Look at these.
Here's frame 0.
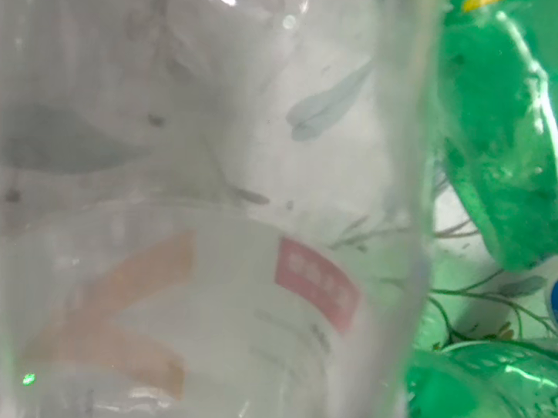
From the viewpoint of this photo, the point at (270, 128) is 114 mm away.
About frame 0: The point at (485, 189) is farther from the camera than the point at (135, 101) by 28 mm.
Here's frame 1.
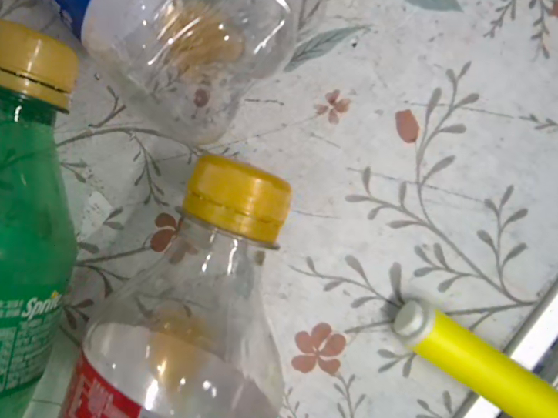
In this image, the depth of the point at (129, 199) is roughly 182 mm.
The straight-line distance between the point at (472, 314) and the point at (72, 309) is 143 mm.
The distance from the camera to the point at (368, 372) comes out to 203 mm.
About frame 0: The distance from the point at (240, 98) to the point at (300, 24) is 18 mm.
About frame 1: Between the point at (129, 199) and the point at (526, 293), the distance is 142 mm.
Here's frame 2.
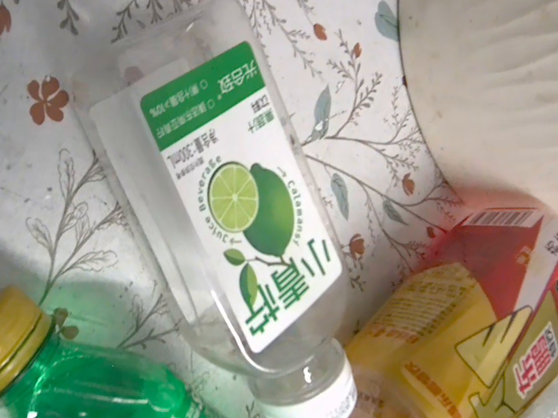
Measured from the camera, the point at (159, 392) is 166 mm away.
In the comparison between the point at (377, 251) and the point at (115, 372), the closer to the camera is the point at (115, 372).
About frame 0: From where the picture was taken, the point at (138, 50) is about 89 mm away.
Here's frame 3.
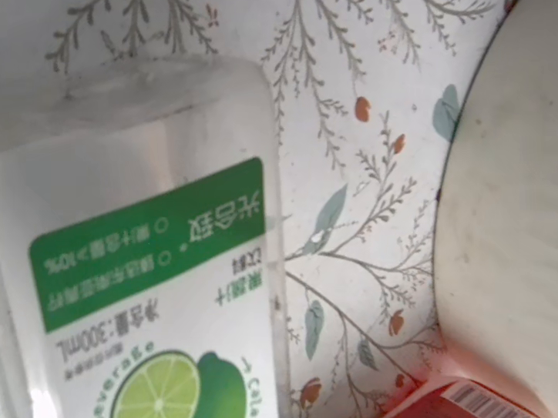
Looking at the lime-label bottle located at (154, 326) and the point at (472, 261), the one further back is the point at (472, 261).
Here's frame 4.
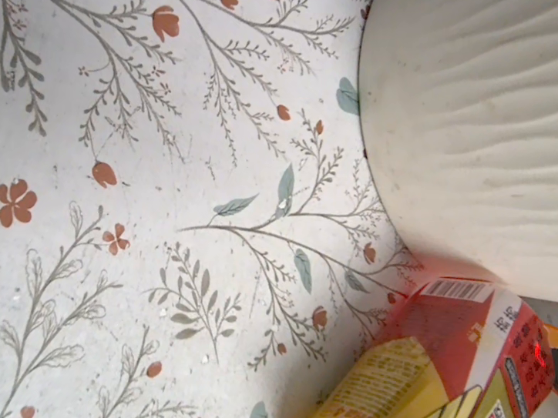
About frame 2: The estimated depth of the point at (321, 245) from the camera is 212 mm.
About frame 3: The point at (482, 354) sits 261 mm from the camera.
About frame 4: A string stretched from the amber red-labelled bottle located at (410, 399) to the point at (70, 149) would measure 184 mm.
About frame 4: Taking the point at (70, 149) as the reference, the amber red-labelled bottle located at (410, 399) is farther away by 63 mm.
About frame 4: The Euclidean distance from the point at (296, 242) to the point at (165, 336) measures 90 mm.
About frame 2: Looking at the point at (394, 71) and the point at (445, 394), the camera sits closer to the point at (445, 394).
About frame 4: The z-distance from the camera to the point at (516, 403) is 291 mm.
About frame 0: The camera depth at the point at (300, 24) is 107 mm.
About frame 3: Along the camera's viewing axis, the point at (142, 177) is 92 mm out.
